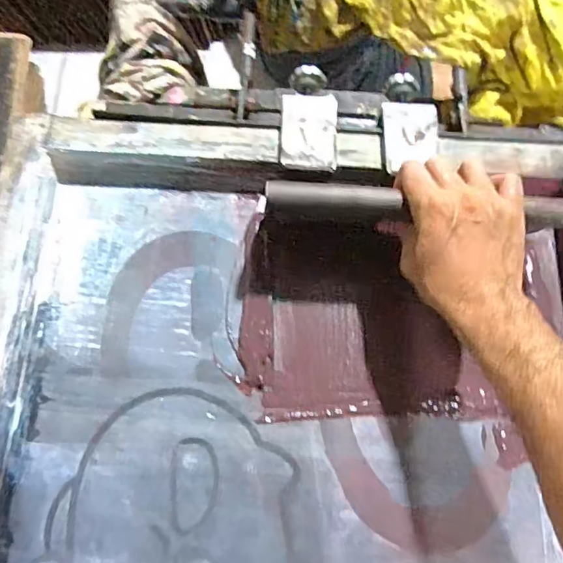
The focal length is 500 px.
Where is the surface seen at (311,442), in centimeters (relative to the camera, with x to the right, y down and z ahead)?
(2.7, 14.1, 43.9)

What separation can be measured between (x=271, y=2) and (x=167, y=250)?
0.942 feet

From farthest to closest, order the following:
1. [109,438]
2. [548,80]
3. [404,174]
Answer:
[548,80] → [109,438] → [404,174]

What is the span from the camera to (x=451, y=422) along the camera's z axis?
448mm

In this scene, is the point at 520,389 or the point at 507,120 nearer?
the point at 520,389

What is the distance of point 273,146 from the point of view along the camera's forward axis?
47.9cm

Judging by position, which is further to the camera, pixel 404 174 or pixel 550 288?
pixel 550 288

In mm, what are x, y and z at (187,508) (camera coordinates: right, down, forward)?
(-79, 190, 421)

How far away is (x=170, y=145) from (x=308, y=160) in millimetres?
133

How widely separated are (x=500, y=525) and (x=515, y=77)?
465 millimetres

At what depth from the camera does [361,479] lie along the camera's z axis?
43.4 cm

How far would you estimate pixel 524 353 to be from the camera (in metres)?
0.314

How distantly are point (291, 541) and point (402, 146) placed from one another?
36.5 centimetres

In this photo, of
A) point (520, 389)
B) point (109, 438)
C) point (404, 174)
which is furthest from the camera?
point (109, 438)

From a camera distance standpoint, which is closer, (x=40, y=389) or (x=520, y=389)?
(x=520, y=389)

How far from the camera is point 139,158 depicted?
48.5cm

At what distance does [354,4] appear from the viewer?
1.759ft

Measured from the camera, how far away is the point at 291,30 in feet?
1.823

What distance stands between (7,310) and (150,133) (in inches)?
8.07

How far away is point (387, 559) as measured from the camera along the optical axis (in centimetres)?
41.8

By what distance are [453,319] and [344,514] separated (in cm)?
19.8

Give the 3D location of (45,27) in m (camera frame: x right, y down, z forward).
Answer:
(-0.650, -0.699, 1.381)

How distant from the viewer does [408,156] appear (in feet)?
1.549
